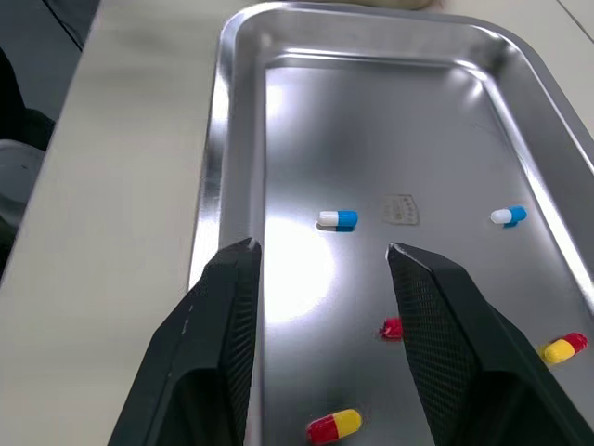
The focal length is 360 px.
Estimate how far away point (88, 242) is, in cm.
16.7
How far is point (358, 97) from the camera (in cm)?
23.3
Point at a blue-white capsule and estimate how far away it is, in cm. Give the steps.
Position in the image: (339, 218)
Endpoints: (317, 219), (357, 219)
Span in the image = 357 - 317 = 40 px
Physical span ≈ 2.0 cm
Distance = focal length × physical span / span in the image = 360 × 2.0 / 40 = 18.0 cm
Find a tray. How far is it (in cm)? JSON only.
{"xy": [374, 111], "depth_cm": 22.7}
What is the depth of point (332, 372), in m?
0.146
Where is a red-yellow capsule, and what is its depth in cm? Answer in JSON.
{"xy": [343, 423], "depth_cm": 13.2}
